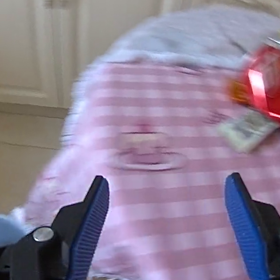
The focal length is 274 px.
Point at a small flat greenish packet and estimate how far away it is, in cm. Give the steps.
Location: (246, 131)
Edge pixels: (237, 117), (261, 143)
Span in the image = √((261 - 237)² + (143 - 117)²) = 35 px
Real span ≈ 3.4 cm
Depth = focal length × real span / span in the image = 274 × 3.4 / 35 = 26.6 cm
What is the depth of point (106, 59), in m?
0.300
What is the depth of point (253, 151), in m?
0.242
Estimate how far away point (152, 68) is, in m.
0.303
